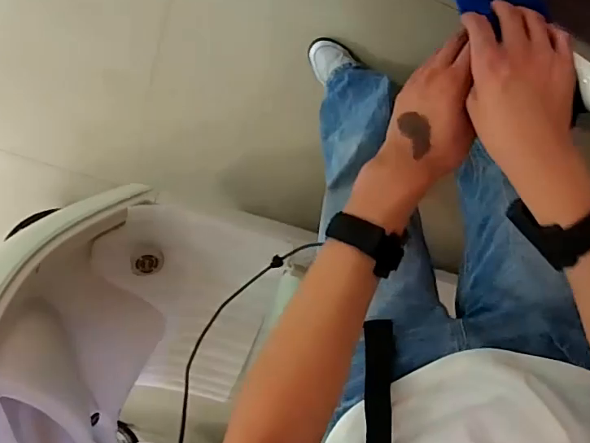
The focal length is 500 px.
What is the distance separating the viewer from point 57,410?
872mm

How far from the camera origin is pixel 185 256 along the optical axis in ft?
4.01

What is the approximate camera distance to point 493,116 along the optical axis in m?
0.34

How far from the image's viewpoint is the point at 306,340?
347 millimetres

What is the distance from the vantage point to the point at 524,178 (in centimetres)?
33.4

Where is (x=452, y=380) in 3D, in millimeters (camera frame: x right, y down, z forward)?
(149, 150, 442)

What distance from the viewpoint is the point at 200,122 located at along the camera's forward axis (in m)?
1.45

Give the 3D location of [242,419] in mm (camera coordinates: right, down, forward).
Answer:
(-41, 143, 344)

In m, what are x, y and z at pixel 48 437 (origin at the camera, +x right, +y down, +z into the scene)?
(-0.546, 0.440, 0.910)

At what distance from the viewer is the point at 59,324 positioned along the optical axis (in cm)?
105.1

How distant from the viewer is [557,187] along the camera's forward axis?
320 millimetres

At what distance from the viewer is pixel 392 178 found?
386mm
